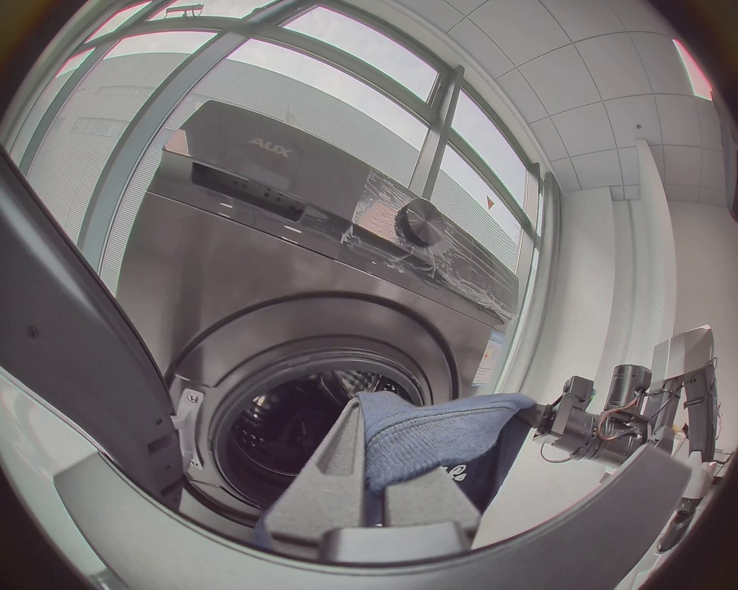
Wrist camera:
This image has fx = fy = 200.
Q: Estimate the distance that separates the spot at pixel (453, 192) and the spot at pixel (264, 229).
[A] 260 cm
[B] 39 cm
[C] 139 cm
[D] 74 cm
A: [C]
Q: i need the depth for the spot at pixel (311, 308)
[A] 20 cm
[B] 81 cm
[C] 51 cm
[D] 32 cm
A: [A]
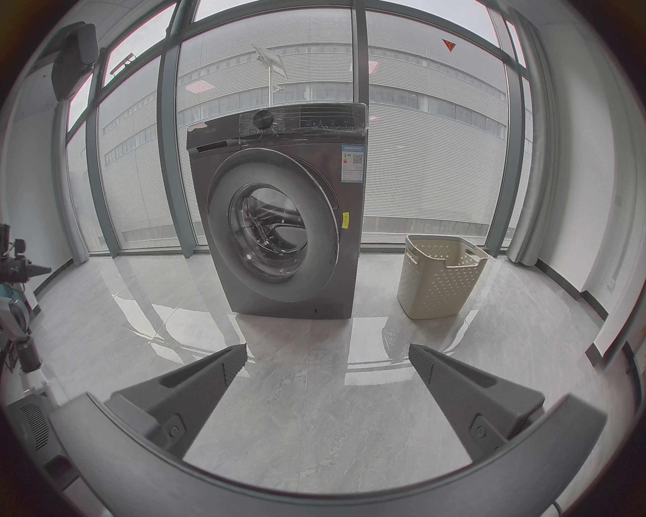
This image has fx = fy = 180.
Q: Estimate the distance that separates the spot at pixel (378, 245) and the spot at pixel (207, 312).
[A] 130 cm
[B] 28 cm
[C] 280 cm
[D] 60 cm
A: [A]
Q: i need the depth for the spot at pixel (180, 284)
[A] 99 cm
[B] 26 cm
[C] 50 cm
[D] 13 cm
A: [A]
